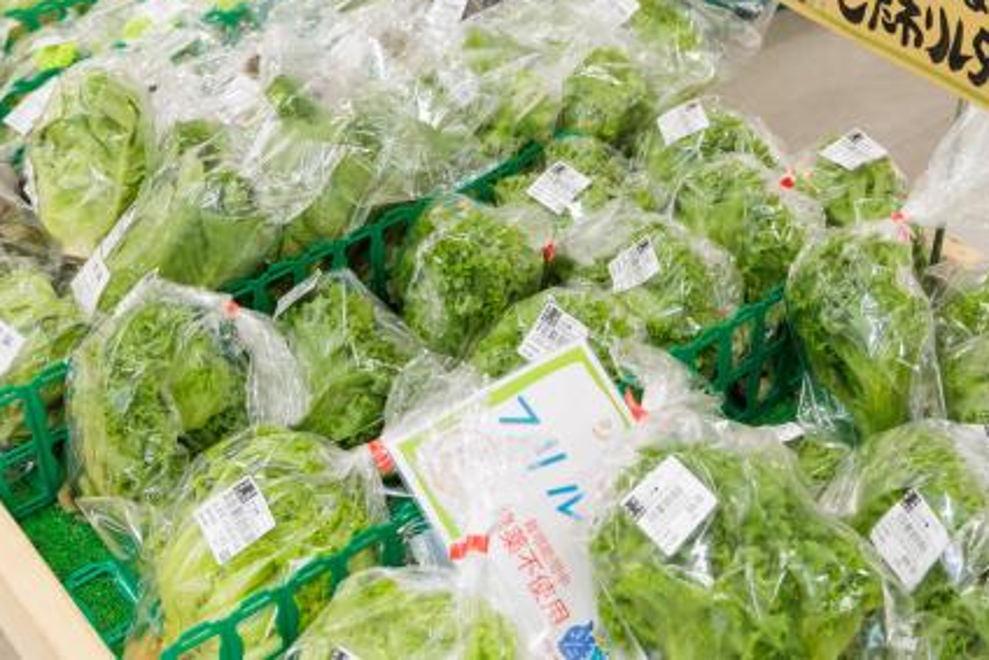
### Compared with the spot at (x=731, y=486), is the spot at (x=600, y=260) closer to the camera? (yes/no)
No

### Compute the norm of the vector from the plastic bag wrapping at pixel (x=169, y=392) to the packaged lettuce in plastic bag at pixel (x=887, y=288). In metres, please. Digits only.
0.62

### Estimate the distance between the camera and the spot at (x=710, y=313). In metres, please. Digits only.
1.72

